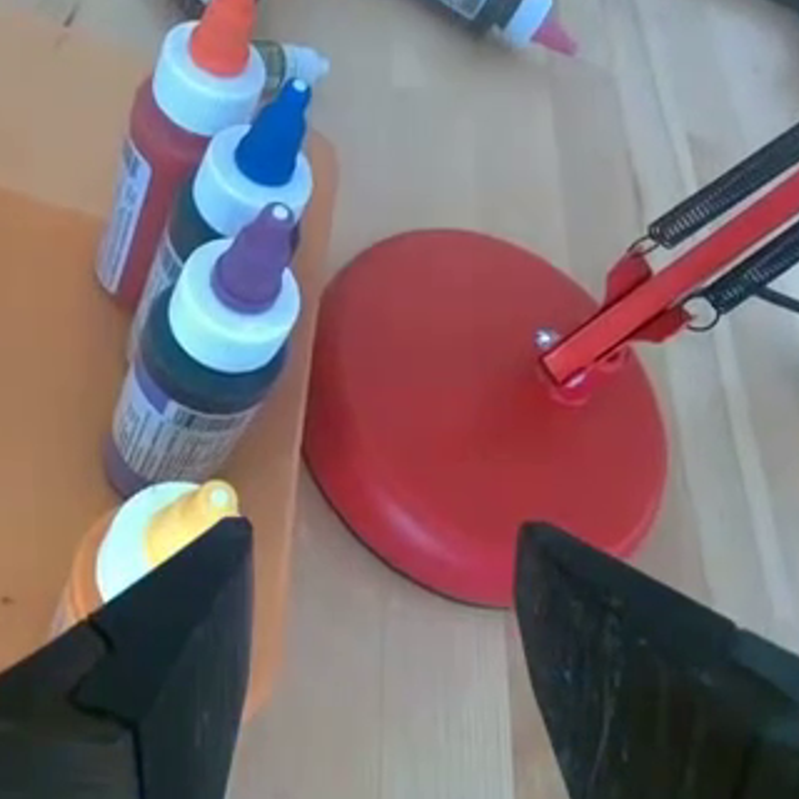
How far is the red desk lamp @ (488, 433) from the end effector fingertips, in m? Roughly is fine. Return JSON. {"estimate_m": 0.18}
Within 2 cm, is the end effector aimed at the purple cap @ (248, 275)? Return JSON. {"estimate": false}
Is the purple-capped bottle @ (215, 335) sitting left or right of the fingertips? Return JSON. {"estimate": "left"}
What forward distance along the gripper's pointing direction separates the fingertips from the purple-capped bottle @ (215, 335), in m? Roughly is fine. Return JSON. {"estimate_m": 0.07}
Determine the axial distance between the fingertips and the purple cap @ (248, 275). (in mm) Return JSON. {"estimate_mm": 72}
